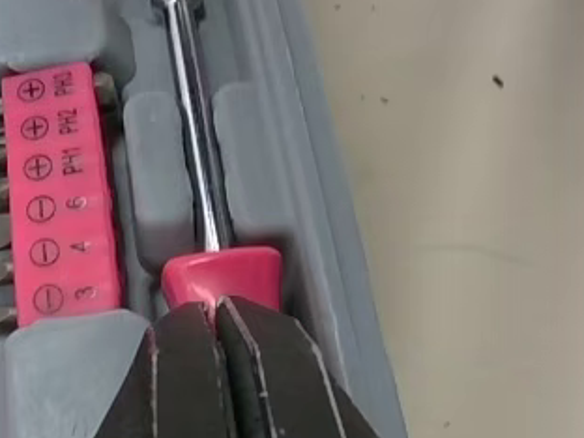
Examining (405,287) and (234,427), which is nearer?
(234,427)

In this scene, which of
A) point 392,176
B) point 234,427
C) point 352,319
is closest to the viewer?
point 234,427

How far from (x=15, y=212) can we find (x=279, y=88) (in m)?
0.045

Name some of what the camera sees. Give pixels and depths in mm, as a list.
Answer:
- tool case [321,292]: 103 mm

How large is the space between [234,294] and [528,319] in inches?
1.96

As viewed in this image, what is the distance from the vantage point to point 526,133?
0.446 ft

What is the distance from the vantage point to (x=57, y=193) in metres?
0.110

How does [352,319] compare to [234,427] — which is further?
[352,319]

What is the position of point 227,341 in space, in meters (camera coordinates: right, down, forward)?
(-0.007, 0.014, 0.084)

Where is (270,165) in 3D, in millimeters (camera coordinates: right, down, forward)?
(-3, -8, 115)

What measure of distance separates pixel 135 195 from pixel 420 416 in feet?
0.177

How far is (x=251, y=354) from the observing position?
0.076 metres

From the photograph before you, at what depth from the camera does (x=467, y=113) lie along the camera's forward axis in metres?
0.136

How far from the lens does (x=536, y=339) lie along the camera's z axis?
0.386 feet

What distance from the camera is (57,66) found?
12.2 centimetres

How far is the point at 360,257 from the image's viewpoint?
0.352ft

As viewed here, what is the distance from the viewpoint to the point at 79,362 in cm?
9.6

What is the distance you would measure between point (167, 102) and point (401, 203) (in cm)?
4.2
